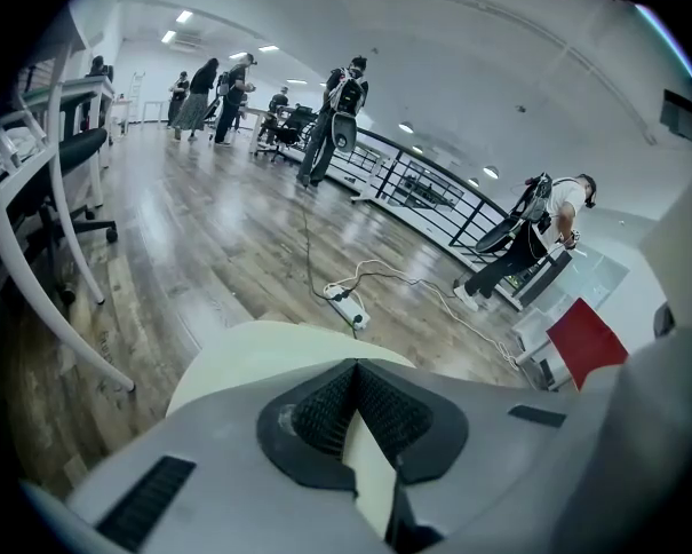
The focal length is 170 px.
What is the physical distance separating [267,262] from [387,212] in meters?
2.305

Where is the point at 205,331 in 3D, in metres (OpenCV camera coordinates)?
(-0.446, 0.172, 0.453)

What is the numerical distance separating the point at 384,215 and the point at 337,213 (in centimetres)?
100.3

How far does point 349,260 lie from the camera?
1.113 metres

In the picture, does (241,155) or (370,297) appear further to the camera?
(241,155)

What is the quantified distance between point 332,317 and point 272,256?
429 millimetres

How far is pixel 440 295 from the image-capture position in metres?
1.302

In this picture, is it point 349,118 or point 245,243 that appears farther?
point 349,118

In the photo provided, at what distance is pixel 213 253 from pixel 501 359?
6.524 feet

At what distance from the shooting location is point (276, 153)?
2393mm

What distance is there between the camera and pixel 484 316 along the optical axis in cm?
138.3

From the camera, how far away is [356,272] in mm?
1034

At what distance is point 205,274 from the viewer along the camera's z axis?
59.0cm

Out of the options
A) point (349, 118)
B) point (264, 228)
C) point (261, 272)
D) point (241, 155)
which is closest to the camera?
point (261, 272)

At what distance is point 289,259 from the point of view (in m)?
0.878

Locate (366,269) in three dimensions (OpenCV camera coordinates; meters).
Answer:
(0.133, -0.048, 1.114)

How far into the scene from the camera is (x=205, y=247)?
67.8 centimetres
